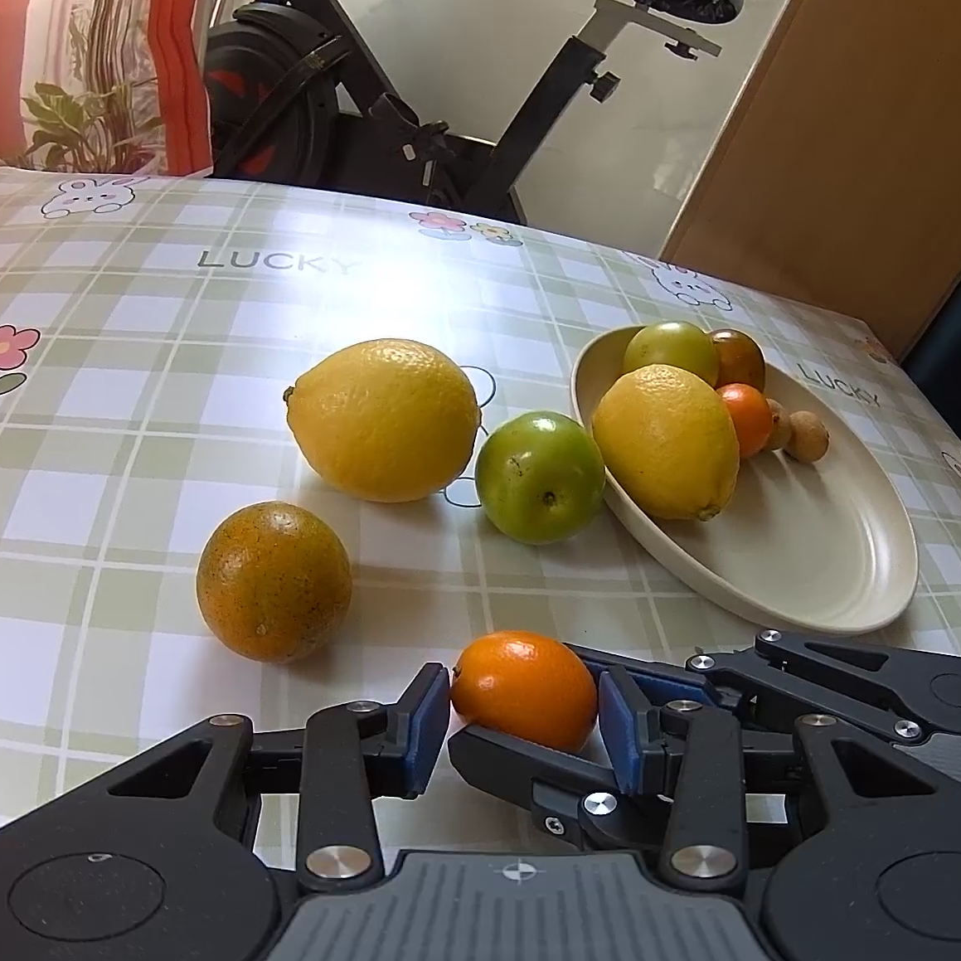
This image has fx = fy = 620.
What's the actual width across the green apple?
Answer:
That'd be about 1.7 in.
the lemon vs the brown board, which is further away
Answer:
The brown board, it's more distant.
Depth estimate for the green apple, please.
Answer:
7.7 in or so.
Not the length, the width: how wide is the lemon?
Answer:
Looks like 2.3 in.
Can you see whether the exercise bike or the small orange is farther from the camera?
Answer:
Probably the exercise bike.
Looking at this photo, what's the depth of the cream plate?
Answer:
Around 10.7 in.
